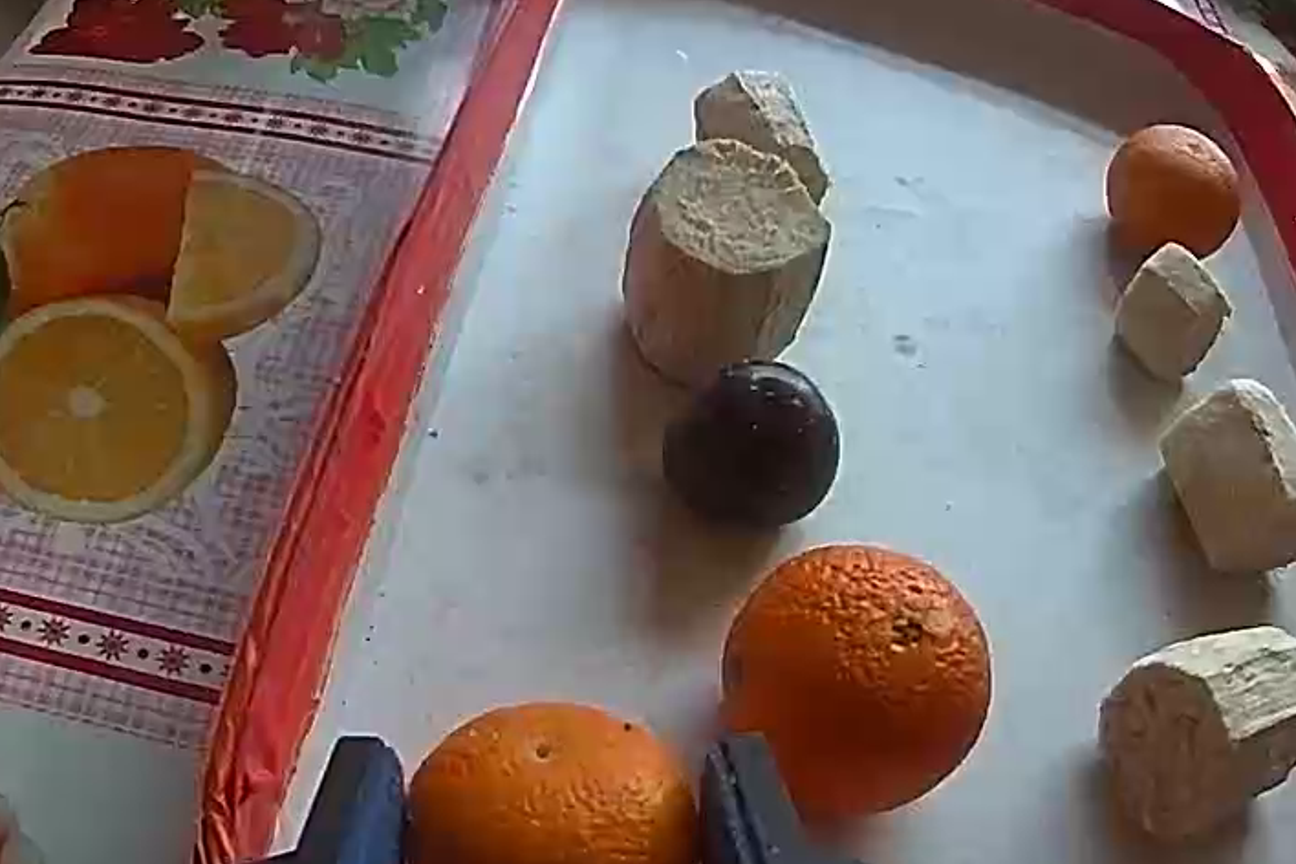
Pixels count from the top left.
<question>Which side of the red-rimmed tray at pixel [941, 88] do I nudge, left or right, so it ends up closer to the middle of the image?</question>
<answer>right</answer>
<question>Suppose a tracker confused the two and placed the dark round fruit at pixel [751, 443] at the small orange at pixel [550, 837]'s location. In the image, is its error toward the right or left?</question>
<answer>left</answer>
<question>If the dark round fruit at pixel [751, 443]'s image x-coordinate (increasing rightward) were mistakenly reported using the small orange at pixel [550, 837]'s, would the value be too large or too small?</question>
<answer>too small</answer>
